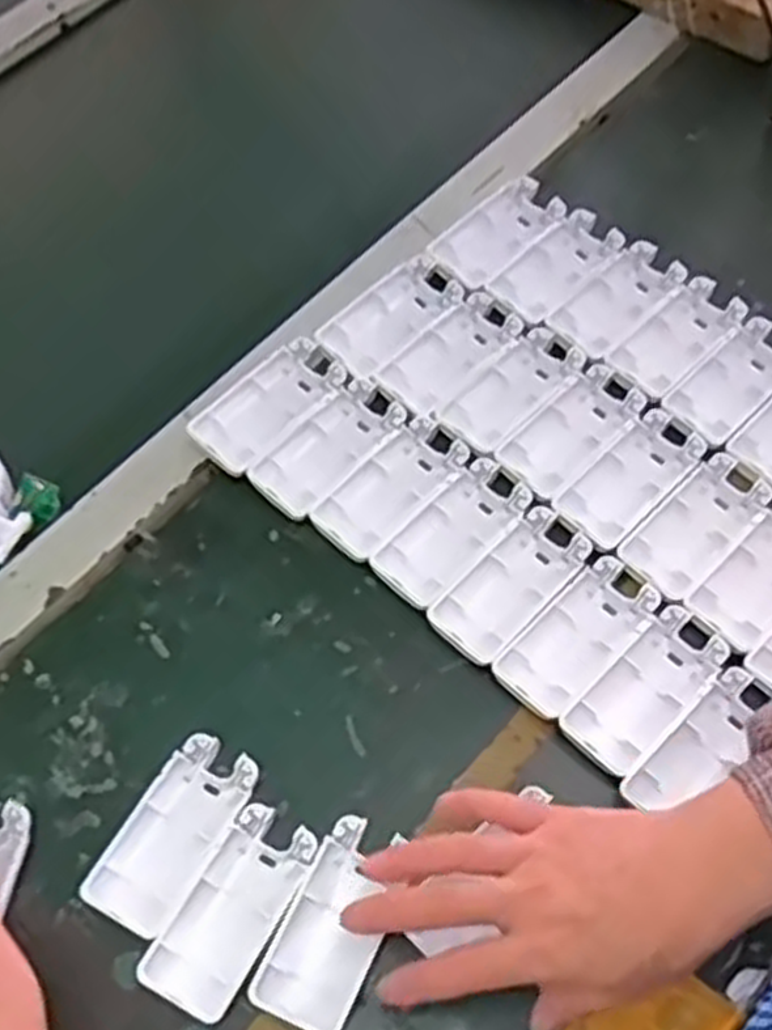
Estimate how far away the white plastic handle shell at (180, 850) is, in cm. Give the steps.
Edge pixels: (219, 740), (102, 914)
Actual size ≈ 10.3 cm
Size in pixels = √((219 - 102)² + (914 - 740)²) = 210 px
Focal length ≈ 1000 px
Distance from the camera = focal length · actual size / size in pixels = 1000 · 10.3 / 210 = 49.0 cm
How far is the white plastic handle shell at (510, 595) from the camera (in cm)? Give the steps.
Edge pixels: (461, 653), (580, 534)
Actual size ≈ 9.2 cm
Size in pixels = √((580 - 461)² + (653 - 534)²) = 168 px
Distance from the camera = focal length · actual size / size in pixels = 1000 · 9.2 / 168 = 54.8 cm
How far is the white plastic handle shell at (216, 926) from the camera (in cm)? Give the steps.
Edge pixels: (273, 809), (159, 997)
Actual size ≈ 10.4 cm
Size in pixels = √((273 - 159)² + (997 - 809)²) = 220 px
Distance from the camera = focal length · actual size / size in pixels = 1000 · 10.4 / 220 = 47.3 cm
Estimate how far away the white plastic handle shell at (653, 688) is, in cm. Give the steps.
Edge pixels: (591, 760), (715, 636)
Actual size ≈ 9.1 cm
Size in pixels = √((715 - 591)² + (760 - 636)²) = 175 px
Distance from the camera = focal length · actual size / size in pixels = 1000 · 9.1 / 175 = 52.0 cm
